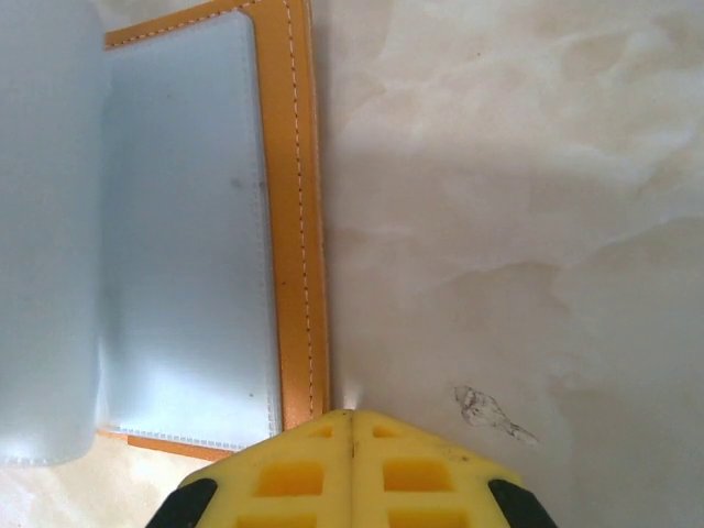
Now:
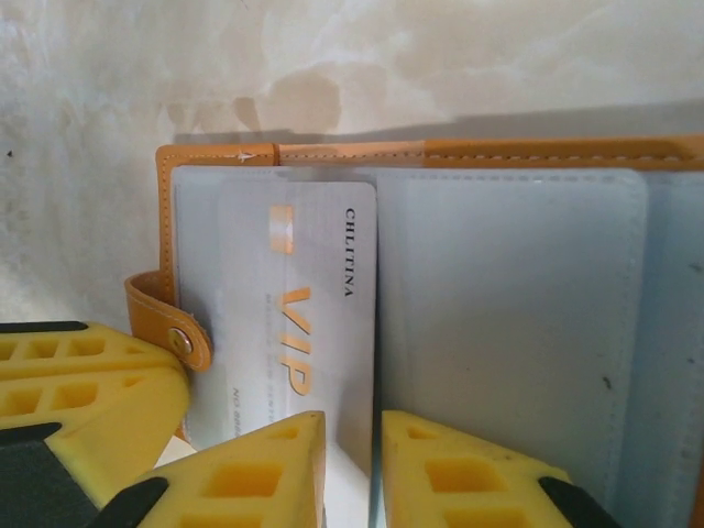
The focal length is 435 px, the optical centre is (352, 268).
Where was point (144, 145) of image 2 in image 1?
out of view
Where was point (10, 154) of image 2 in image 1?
out of view
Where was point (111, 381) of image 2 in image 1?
out of view
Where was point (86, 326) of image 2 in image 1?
out of view
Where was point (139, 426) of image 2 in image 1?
out of view
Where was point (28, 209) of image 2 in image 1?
out of view
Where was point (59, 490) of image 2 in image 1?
out of view
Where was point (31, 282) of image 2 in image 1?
out of view
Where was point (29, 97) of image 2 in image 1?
out of view
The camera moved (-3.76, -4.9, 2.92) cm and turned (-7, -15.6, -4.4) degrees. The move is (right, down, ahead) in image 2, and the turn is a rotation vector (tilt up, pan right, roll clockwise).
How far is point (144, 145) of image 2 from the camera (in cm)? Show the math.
In image 1: out of view, so can't triangulate
Depth ≈ 15.8 cm
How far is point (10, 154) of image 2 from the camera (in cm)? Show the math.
In image 1: out of view, so can't triangulate
Depth ≈ 25.7 cm
